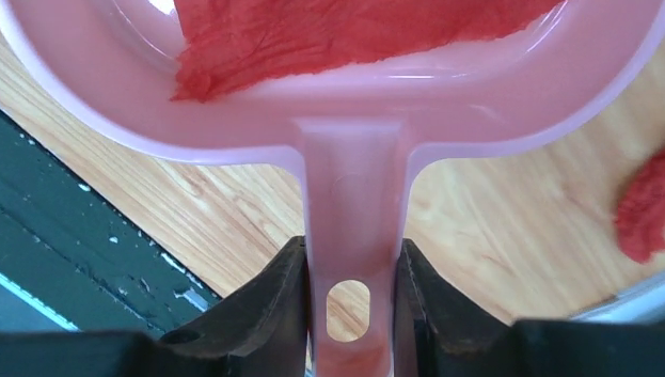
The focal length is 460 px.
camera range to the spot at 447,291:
3.7 inches
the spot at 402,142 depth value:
4.0 inches
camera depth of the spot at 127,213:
12.8 inches
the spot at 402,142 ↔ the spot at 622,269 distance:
11.3 inches
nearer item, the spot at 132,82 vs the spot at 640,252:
the spot at 132,82
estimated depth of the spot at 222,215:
12.5 inches
